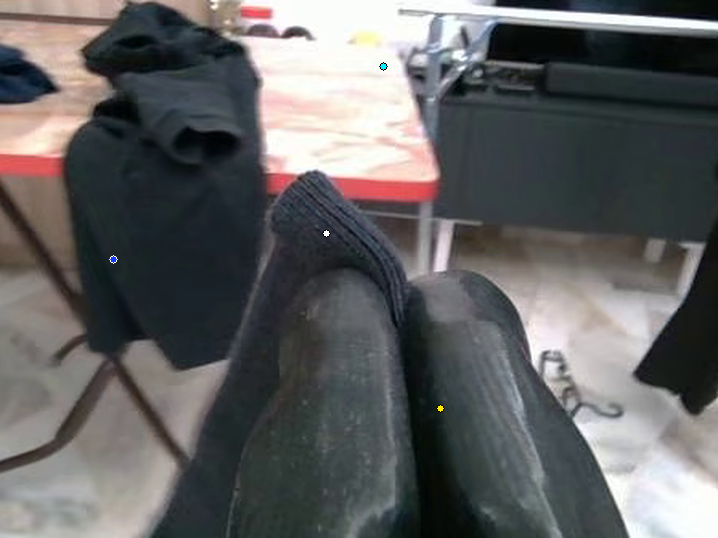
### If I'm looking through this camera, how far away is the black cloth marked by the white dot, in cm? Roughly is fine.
9 cm

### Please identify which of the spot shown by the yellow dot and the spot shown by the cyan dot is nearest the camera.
The spot shown by the yellow dot

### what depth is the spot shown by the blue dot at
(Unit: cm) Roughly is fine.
55 cm

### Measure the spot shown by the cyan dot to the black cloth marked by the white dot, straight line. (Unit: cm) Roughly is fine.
93 cm

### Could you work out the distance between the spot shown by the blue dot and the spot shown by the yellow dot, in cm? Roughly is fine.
53 cm

